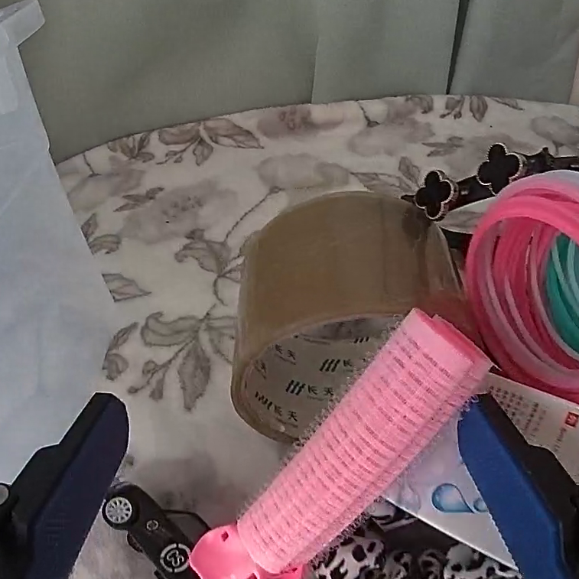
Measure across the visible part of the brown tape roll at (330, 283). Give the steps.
True span ≈ 8.4 cm
Edges: (231, 380), (417, 209)
Span in the image = √((417 − 231)² + (380 − 209)²) = 253 px
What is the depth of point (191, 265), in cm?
25.8
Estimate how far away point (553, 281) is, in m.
0.13
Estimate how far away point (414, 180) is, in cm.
28.7
